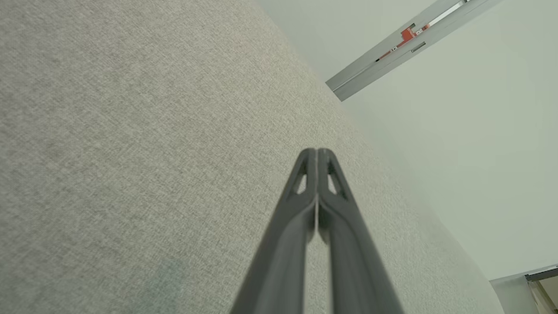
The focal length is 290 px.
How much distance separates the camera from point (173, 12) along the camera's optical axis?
24.3cm

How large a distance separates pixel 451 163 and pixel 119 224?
0.859m

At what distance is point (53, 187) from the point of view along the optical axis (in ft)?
0.454

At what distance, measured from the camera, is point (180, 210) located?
17.3 centimetres

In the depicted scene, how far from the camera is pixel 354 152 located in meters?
0.363

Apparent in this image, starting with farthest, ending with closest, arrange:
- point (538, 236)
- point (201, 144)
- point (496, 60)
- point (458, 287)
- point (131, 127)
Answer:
point (538, 236) > point (496, 60) > point (458, 287) > point (201, 144) > point (131, 127)

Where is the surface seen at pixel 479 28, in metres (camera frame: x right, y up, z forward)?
(0.442, 0.284, 0.562)

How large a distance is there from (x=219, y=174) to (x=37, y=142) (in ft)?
0.315

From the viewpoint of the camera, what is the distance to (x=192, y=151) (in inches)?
7.66

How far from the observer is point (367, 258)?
2.49 inches

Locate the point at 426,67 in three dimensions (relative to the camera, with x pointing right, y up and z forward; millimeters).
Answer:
(358, 217, 644)

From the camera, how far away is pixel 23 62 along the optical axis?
0.490 feet

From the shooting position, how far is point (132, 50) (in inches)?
7.74

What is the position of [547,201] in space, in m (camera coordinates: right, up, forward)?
(0.809, -0.137, 0.767)

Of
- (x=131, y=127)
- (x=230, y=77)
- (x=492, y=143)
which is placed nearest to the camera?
(x=131, y=127)

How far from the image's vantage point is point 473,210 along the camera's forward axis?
862 mm

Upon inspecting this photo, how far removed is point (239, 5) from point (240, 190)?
0.781 feet

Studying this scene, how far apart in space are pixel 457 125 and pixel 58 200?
2.684 feet

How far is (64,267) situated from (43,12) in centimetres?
14.3

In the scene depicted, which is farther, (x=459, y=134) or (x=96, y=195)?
(x=459, y=134)

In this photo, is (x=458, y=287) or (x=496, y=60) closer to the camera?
(x=458, y=287)

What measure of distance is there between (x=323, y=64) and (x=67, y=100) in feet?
2.094

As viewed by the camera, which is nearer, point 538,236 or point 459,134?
point 459,134
